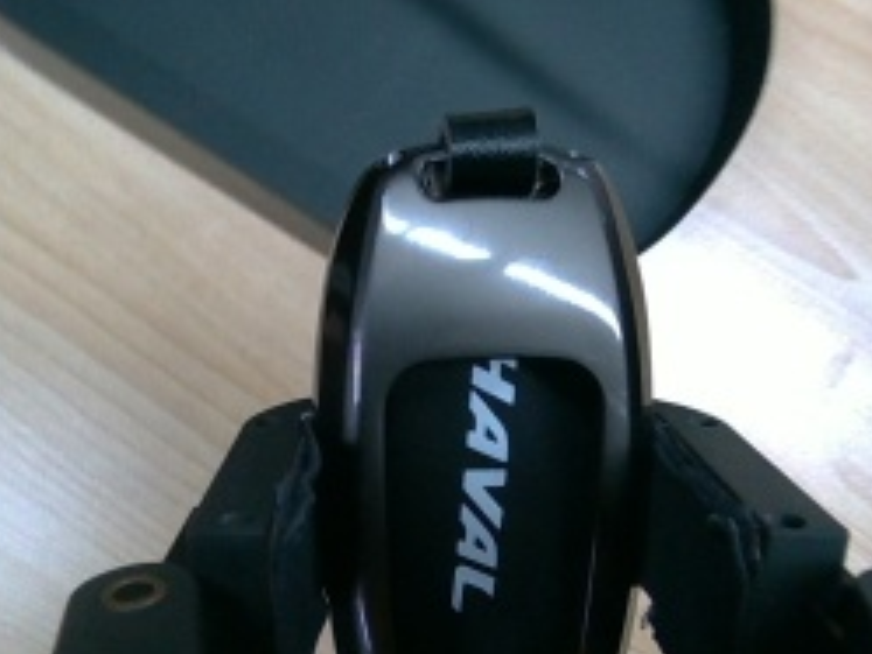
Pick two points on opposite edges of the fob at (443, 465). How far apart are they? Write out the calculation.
True span ≈ 3.8 cm
Endpoints: (323, 465), (639, 465)
Apparent span = 639 − 323 = 316 px
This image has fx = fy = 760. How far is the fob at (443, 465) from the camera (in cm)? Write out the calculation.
Depth = focal length × true span ÷ apparent span = 760 × 3.8 ÷ 316 = 9.1 cm
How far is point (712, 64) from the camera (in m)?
0.25
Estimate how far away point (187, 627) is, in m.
0.06
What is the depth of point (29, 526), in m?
0.27
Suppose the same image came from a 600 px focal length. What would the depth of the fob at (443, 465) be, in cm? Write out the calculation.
Depth = focal length × true span ÷ apparent span = 600 × 3.8 ÷ 316 = 7.2 cm
